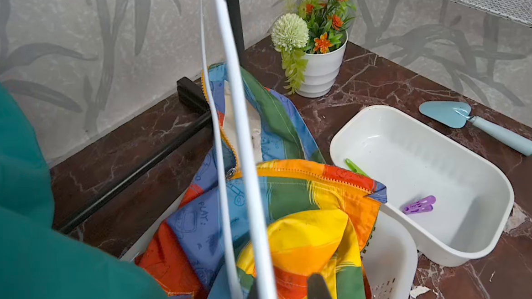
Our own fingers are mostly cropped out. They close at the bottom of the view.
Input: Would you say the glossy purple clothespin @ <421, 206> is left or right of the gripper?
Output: That's right.
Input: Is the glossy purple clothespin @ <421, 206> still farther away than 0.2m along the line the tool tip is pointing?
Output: Yep.
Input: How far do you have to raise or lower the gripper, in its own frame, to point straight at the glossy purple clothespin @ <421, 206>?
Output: It's 0.234m down in the gripper's frame.
